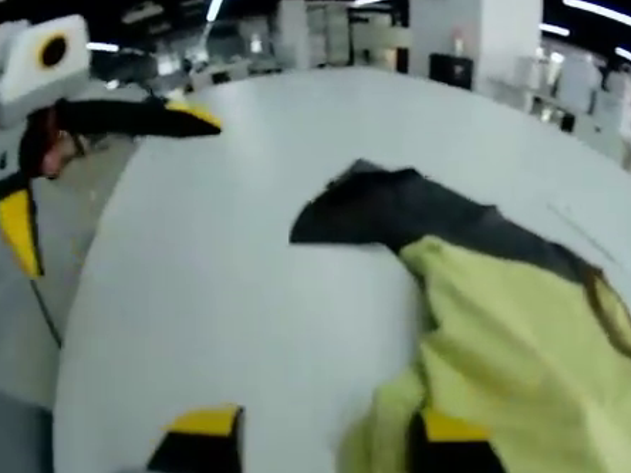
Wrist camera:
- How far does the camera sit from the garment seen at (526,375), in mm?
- 131 millimeters
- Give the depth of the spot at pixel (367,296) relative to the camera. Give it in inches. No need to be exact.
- 8 inches
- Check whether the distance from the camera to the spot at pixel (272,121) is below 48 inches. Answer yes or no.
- yes
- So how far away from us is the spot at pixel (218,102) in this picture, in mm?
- 923 millimeters
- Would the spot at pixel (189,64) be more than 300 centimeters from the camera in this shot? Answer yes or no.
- yes
